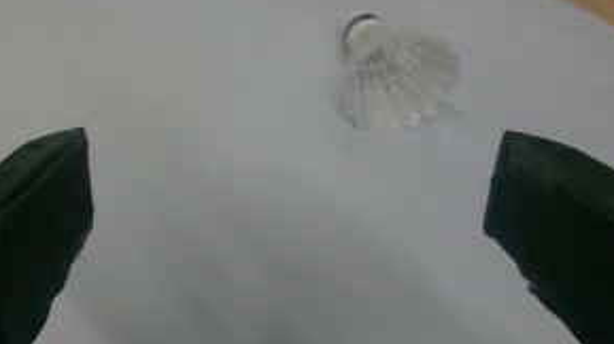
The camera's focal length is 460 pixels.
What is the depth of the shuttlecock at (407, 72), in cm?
27.4
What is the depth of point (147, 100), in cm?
26.2
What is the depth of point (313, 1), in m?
0.328
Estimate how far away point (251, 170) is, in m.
0.243
